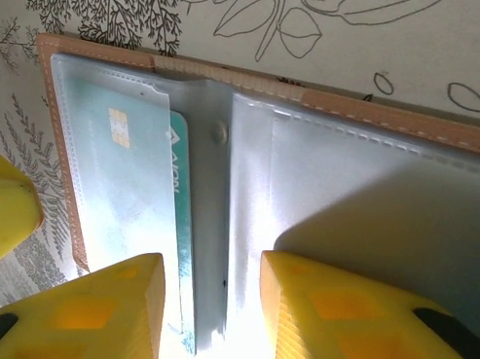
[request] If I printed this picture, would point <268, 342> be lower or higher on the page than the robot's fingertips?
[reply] Lower.
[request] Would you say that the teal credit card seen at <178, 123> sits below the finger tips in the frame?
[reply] No.
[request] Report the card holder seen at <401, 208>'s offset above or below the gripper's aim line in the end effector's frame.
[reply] Up 2.8 cm.
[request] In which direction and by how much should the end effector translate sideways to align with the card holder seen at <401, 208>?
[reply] Right 3.4 cm.
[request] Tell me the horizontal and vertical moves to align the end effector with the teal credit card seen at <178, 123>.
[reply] Left 0.8 cm / up 3.3 cm.
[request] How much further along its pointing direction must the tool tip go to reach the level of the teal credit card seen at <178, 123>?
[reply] 1.5 cm.
